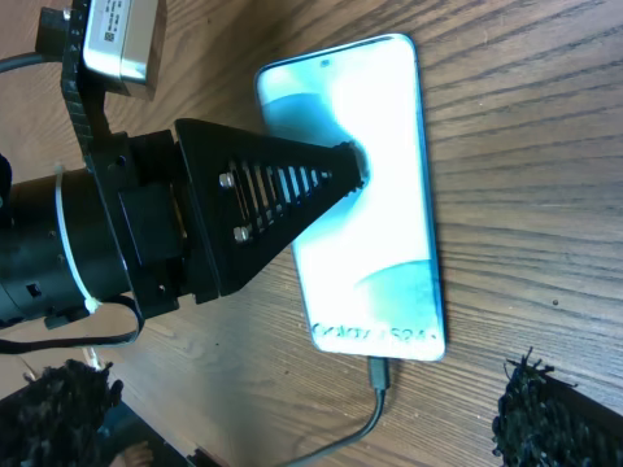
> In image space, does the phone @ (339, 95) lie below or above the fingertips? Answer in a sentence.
The phone @ (339, 95) appears above the fingertips in the picture.
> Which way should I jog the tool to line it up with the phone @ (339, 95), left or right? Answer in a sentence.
Compared with the jaws, the phone @ (339, 95) is off to the right.
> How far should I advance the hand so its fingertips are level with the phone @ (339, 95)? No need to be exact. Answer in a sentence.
The phone @ (339, 95) lies ahead of the gripper tips, along the gripper axis, by 135 millimetres.
